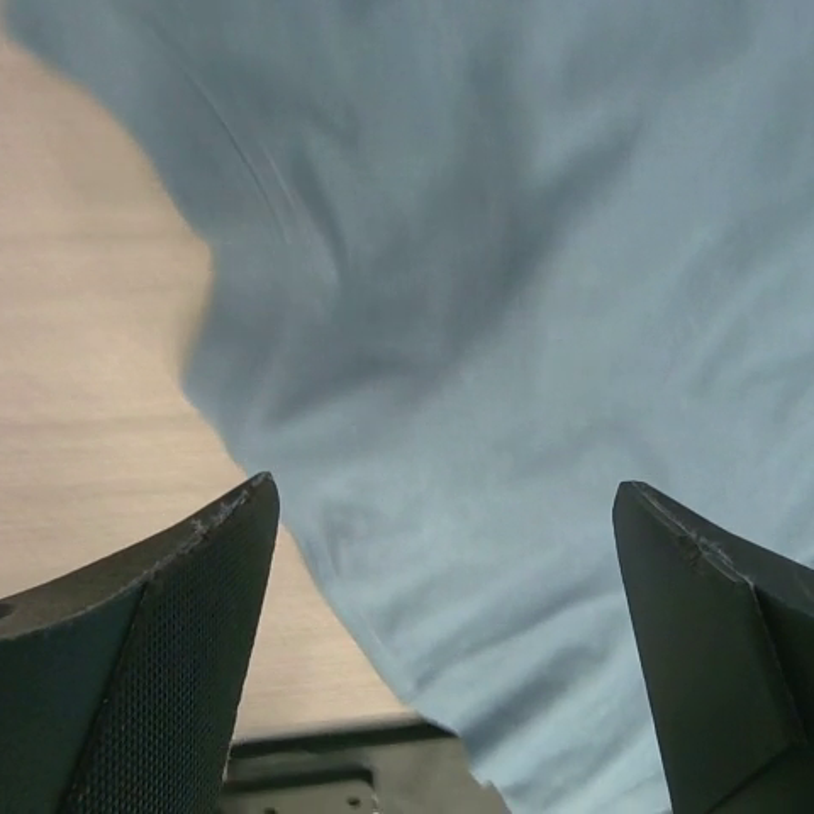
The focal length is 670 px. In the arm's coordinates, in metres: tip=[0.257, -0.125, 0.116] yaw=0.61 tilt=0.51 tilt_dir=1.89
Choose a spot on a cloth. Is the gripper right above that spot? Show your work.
Cloth: pixel (553, 250)
Spot straight below the gripper: (409, 356)
Error right in the picture ≈ 0.052 m
Error up in the picture ≈ 0.037 m
Picture right, in the arm's axes = (cos(yaw), sin(yaw)) = (cos(0.61), sin(0.61)) = (0.820, 0.573)
Picture up, in the arm's axes = (-sin(yaw), cos(yaw)) = (-0.573, 0.820)
Move = error right × picture right + error up × picture up = 0.052 × (0.820, 0.573) + 0.037 × (-0.573, 0.820) = (0.021, 0.060) m
Target = tip + move = (0.257, -0.125) + (0.021, 0.060) = (0.278, -0.065) m
Length of the move = √(0.021² + 0.060²) = 0.064 m
Lined up (within 0.02 m)? 0.064 ≥ 0.02, so no
